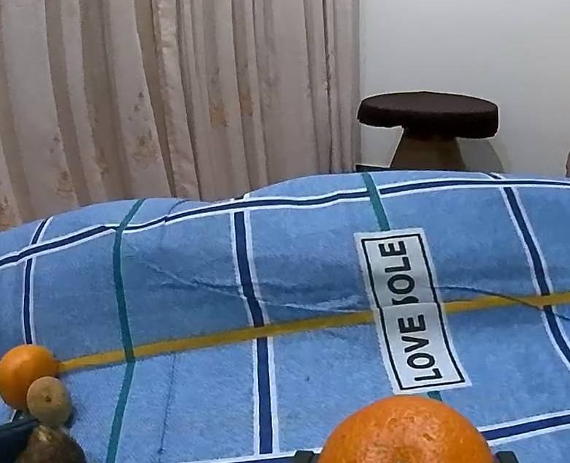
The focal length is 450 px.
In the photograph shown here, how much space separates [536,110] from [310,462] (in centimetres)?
233.7

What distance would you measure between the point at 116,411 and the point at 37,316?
98 millimetres

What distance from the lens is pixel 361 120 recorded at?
188.4 centimetres

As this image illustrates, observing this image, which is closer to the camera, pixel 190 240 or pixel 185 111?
pixel 190 240

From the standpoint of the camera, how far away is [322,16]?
1965 mm

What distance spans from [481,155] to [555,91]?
0.537 metres

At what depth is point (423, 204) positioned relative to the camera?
0.794 ft

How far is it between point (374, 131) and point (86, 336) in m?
2.349

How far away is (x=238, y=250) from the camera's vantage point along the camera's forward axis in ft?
0.792

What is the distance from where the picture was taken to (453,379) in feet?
0.618

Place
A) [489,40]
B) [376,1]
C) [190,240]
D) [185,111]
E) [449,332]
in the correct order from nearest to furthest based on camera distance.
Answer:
[449,332], [190,240], [185,111], [489,40], [376,1]

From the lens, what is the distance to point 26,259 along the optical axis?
27.4 centimetres

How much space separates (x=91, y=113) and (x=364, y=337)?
1213 mm

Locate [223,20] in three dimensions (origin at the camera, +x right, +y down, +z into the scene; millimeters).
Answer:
(-262, -775, 1503)

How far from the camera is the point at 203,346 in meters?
0.232

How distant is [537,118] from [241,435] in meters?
2.301

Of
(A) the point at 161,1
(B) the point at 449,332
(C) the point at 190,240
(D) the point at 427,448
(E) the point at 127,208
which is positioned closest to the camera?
(D) the point at 427,448

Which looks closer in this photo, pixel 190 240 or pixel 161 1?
pixel 190 240

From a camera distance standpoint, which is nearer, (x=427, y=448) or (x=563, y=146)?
(x=427, y=448)

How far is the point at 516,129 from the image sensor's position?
6.757 ft

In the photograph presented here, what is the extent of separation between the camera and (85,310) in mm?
249

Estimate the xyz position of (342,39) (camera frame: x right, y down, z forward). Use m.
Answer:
(0.227, -0.989, 2.129)

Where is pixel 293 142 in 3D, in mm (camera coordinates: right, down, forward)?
(24, -408, 2021)
